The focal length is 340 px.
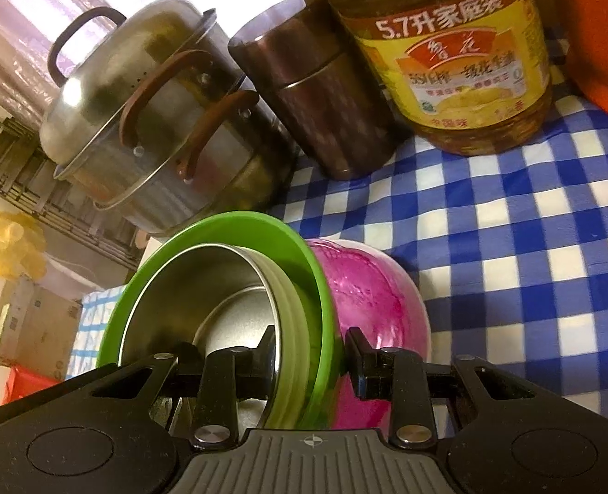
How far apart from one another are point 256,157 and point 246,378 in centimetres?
32.4

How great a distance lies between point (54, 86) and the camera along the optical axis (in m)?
1.267

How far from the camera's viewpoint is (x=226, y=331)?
6.80 inches

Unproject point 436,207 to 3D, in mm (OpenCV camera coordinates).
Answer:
(119, -35, 292)

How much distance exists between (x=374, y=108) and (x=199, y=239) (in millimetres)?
242

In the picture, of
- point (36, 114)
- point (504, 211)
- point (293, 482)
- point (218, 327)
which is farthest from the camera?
point (36, 114)

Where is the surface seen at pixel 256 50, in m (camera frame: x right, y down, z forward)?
(-0.044, -0.177, 0.273)

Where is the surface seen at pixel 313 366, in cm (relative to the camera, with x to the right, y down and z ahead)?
(0.3, 3.9, 10.7)

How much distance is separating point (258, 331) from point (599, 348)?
8.61 inches

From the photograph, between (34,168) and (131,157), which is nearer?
(131,157)

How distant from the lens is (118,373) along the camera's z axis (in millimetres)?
79

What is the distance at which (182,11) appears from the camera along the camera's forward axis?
28.2cm

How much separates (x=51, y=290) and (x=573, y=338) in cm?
174.7

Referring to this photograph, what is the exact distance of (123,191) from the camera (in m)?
0.334

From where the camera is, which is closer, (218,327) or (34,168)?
(218,327)

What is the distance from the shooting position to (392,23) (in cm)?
19.9

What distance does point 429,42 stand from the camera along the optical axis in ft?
0.654

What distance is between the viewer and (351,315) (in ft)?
0.799

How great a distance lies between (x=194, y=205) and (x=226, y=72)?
150 millimetres

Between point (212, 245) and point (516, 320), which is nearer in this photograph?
point (212, 245)

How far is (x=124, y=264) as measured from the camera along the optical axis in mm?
1898

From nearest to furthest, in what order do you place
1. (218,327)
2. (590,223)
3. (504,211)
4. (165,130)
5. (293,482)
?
(293,482), (218,327), (590,223), (504,211), (165,130)

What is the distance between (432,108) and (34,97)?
205.0 cm
